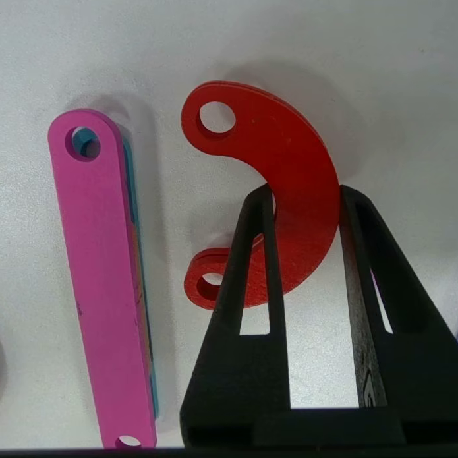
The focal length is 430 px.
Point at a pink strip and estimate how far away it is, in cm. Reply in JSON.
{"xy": [99, 273], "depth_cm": 13.1}
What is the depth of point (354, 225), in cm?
10.3
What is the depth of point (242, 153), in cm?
12.2
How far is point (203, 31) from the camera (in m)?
0.117
